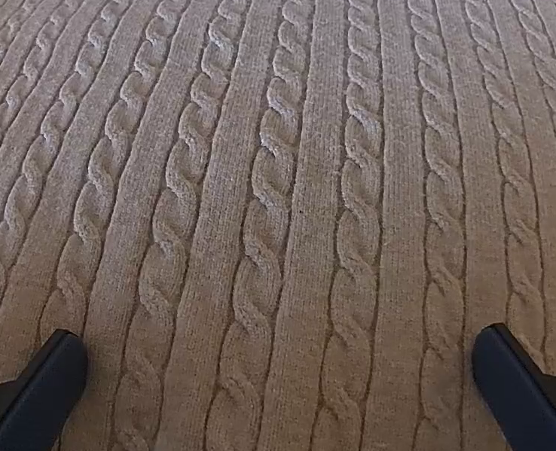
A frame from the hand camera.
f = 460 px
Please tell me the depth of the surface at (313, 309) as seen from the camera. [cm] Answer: 16.3 cm.
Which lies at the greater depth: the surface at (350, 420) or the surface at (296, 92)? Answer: The surface at (296, 92).
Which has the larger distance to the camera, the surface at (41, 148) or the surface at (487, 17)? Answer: The surface at (487, 17).
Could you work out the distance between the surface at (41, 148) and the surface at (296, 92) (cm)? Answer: 13.0 cm.
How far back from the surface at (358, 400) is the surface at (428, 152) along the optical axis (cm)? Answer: 5.8 cm.
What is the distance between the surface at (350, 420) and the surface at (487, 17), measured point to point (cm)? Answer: 26.7 cm.
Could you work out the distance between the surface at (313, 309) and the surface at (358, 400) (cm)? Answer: 3.6 cm.
